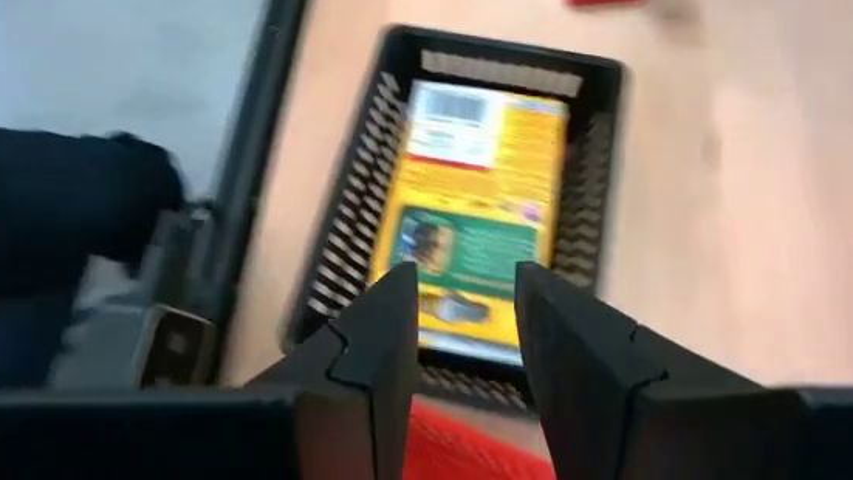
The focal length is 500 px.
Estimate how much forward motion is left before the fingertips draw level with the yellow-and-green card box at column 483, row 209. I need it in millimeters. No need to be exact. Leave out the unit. 108
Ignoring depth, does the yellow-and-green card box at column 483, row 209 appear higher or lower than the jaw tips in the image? higher
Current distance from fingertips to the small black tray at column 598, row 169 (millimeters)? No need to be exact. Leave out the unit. 127
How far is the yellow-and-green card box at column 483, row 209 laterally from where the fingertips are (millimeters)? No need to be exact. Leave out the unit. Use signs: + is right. 15
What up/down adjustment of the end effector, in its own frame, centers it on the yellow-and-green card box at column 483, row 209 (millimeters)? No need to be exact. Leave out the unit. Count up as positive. -26
